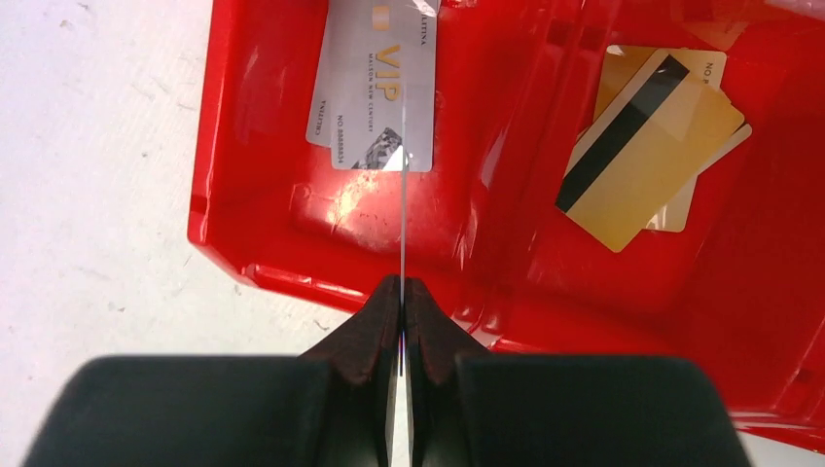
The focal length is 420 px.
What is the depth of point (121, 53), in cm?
23.2
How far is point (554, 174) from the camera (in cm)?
14.3
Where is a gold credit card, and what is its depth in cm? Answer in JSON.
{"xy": [660, 130], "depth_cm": 20.5}
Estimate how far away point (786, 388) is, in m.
0.155
